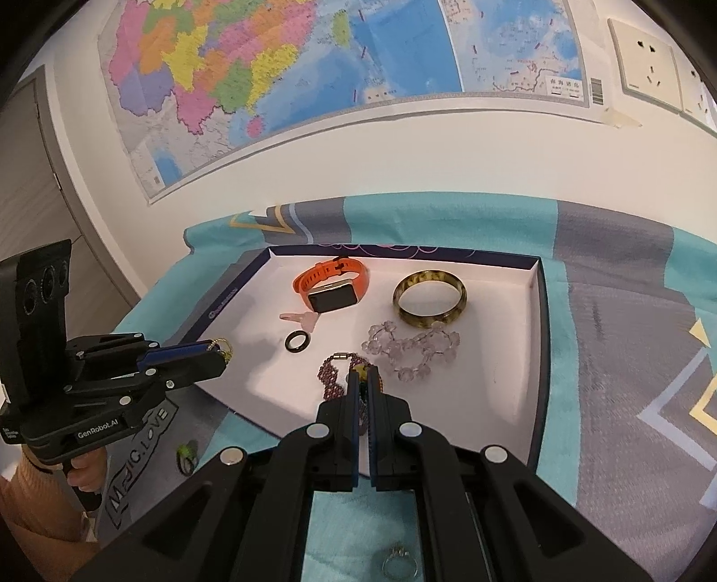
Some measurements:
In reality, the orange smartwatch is 6.4 centimetres wide.
